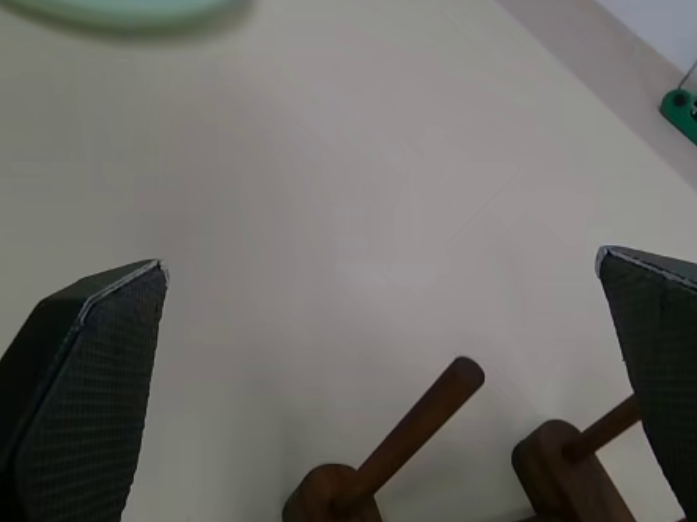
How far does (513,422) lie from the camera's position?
9.98 inches

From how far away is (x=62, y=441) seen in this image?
6.4cm

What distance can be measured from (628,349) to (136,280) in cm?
7.4

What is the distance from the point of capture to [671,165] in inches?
18.51

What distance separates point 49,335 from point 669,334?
0.254 feet

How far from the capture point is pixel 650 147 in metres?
0.479

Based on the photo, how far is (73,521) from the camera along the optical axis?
67mm

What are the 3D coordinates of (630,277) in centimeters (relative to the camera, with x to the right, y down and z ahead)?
(4.2, 0.2, 9.4)

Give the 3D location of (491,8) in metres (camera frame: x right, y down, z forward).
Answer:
(0.130, -0.230, 0.558)

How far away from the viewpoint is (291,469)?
206mm

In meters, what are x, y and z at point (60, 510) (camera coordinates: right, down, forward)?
(-0.030, 0.026, 0.064)

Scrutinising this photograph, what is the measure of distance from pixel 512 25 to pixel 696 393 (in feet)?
1.734

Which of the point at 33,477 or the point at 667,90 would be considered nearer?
the point at 33,477

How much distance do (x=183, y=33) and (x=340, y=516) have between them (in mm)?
270

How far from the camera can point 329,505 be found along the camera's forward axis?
0.186 m

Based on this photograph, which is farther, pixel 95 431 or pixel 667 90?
pixel 667 90

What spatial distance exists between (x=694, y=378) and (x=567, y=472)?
167 millimetres

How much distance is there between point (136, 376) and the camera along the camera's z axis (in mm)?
87

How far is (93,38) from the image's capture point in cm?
30.5

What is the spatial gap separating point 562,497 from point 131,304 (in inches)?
7.47
